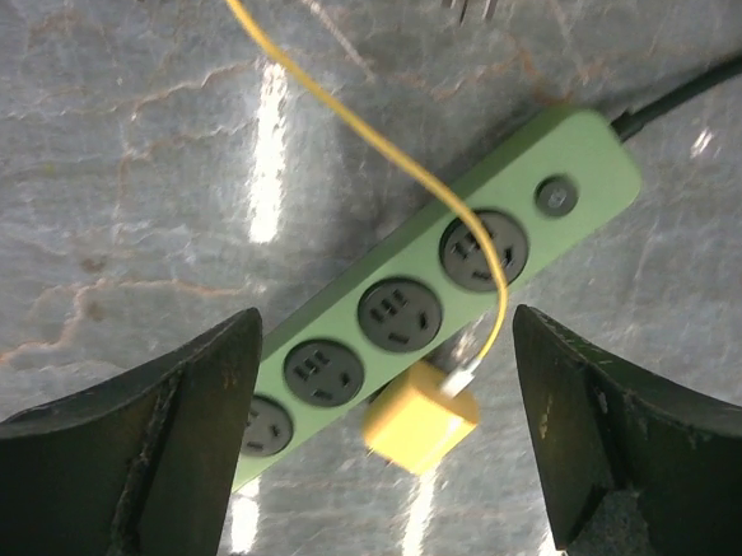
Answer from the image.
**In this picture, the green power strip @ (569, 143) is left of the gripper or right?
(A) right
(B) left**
A

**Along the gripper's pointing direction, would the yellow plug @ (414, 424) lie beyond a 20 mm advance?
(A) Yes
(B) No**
B

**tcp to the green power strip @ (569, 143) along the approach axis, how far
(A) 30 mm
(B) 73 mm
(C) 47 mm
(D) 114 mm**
B

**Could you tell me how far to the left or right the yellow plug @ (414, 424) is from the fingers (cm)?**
Right by 1.2 cm.

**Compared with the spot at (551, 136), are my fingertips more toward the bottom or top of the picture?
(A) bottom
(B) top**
A

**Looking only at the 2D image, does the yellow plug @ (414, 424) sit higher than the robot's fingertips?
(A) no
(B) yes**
A

